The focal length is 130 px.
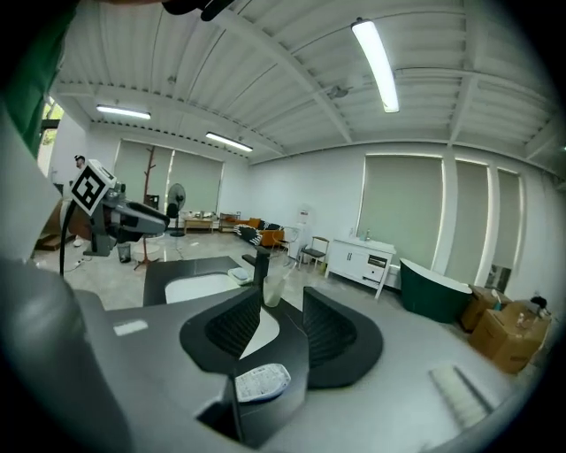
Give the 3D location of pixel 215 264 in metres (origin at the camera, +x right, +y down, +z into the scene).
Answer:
(-0.363, 0.241, 0.689)

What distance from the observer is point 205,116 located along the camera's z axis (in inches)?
77.72

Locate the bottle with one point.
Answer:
(261,382)

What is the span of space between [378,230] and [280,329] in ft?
8.533

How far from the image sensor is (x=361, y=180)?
2.367 meters

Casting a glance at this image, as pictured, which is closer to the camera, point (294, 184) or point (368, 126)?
point (368, 126)

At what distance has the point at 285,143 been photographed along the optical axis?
3226mm

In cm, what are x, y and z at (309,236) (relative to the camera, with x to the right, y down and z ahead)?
(67.2, 35.7, 302.9)

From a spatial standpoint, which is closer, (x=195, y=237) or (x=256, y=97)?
(x=256, y=97)

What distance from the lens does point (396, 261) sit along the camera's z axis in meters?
1.900

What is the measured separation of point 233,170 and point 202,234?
2445 mm

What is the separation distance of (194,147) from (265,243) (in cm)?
364.7

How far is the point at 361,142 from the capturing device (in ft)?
6.946

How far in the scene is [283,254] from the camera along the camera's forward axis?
10.425 ft

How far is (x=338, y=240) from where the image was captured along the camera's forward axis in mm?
2132

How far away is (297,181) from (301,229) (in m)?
1.319

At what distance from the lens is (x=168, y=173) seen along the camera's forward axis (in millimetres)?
3162

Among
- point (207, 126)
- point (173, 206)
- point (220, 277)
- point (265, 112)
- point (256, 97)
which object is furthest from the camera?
point (173, 206)
